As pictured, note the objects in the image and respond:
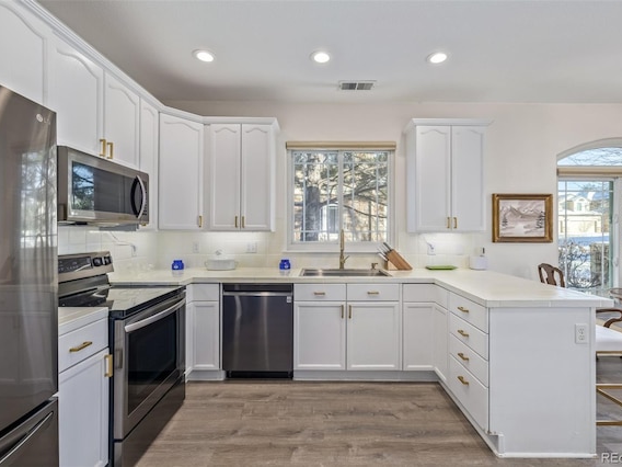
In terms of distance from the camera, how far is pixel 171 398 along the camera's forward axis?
221cm

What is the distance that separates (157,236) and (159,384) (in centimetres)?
174

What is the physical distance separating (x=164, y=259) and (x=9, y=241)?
2389mm

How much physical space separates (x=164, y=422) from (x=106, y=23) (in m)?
2.57

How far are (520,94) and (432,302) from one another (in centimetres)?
221

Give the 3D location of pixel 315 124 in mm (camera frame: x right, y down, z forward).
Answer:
(54, -1110, 3389)

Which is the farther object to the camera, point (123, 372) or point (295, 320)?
point (295, 320)

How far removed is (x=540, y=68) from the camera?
8.67 ft

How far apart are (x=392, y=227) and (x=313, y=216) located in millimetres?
823

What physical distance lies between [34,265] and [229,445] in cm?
147

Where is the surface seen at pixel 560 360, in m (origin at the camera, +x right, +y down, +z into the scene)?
(1.35, 0.69, 1.76)

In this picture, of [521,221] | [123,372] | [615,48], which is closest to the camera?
[123,372]

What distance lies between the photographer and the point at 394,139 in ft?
11.1

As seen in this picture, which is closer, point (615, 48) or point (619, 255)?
point (615, 48)

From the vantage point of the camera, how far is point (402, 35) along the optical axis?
222 centimetres

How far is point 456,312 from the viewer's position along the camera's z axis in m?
2.27

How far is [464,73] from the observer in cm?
274

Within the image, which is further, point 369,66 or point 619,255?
point 619,255

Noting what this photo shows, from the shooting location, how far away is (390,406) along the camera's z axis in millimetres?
2378

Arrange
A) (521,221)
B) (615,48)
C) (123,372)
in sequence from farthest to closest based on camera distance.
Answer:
(521,221) → (615,48) → (123,372)

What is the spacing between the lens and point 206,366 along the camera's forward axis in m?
2.77

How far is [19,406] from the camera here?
112cm

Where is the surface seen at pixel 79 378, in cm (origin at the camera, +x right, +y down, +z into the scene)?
(-99, 62, 146)
